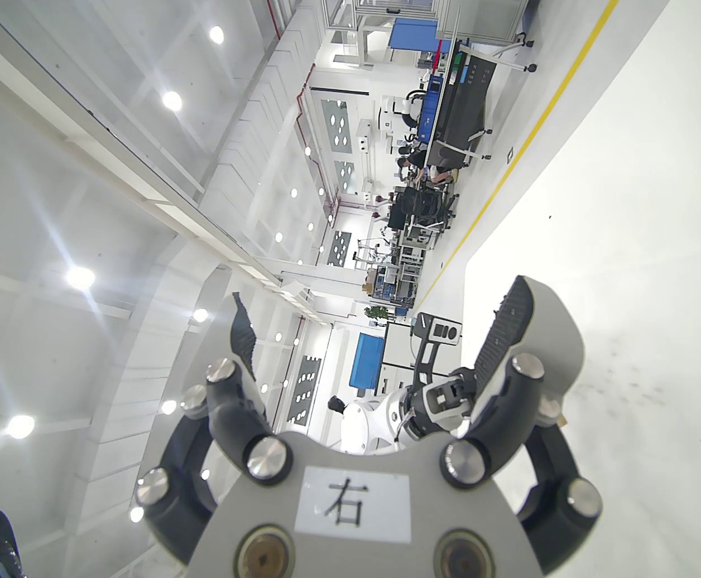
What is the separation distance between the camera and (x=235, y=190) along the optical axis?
177.27 inches

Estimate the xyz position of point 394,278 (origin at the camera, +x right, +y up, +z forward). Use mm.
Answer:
(1168, 276, 6459)

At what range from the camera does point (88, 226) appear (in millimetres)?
3217

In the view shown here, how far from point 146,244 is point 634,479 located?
5054mm

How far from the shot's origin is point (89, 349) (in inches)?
135.73

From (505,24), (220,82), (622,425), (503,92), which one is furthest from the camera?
(220,82)

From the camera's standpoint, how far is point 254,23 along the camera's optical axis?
434.5 cm

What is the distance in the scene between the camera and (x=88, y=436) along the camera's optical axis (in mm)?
3422

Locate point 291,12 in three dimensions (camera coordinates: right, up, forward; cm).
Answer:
(-110.3, 521.5, 463.8)

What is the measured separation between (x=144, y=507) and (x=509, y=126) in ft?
11.892

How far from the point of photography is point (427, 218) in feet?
16.849

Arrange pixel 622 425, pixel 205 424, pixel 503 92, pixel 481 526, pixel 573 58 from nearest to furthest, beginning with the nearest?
pixel 481 526 < pixel 205 424 < pixel 622 425 < pixel 573 58 < pixel 503 92

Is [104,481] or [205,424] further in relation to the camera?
[104,481]

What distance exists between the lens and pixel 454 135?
11.087 feet

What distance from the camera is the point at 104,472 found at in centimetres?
348.1

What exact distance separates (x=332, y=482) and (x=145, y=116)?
4729 mm

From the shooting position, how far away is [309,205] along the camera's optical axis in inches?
298.06

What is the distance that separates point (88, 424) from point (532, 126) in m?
6.105

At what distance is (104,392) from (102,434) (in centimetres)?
51.5

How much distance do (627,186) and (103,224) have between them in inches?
187.04

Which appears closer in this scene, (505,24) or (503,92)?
(505,24)

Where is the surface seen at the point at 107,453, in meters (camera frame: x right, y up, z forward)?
(-3.183, -2.164, 3.469)

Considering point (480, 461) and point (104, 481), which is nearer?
point (480, 461)
